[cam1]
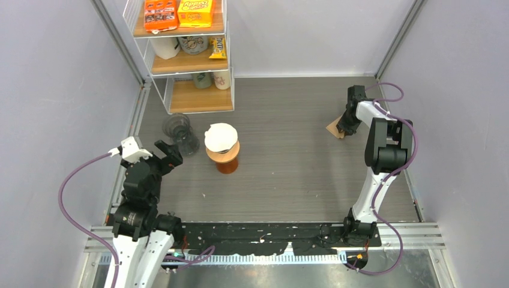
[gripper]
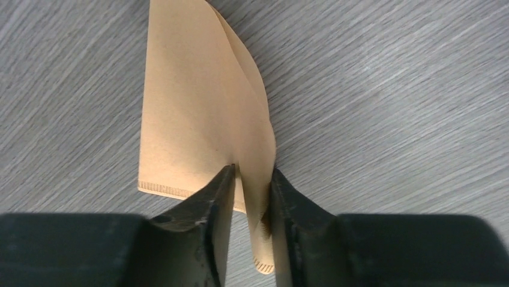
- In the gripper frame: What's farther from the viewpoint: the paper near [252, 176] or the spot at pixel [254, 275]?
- The spot at pixel [254, 275].
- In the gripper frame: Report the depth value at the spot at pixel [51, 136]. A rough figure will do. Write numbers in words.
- Six inches.
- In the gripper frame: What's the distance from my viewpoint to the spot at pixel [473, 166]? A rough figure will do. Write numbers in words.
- Six inches.
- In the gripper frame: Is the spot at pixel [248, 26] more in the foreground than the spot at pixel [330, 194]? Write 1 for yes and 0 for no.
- 1
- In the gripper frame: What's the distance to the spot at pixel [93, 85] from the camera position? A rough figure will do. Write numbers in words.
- Five inches.
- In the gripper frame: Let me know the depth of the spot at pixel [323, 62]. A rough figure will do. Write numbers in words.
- Five inches.
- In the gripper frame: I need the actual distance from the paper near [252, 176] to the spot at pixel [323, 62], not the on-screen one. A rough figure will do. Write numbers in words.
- Three inches.
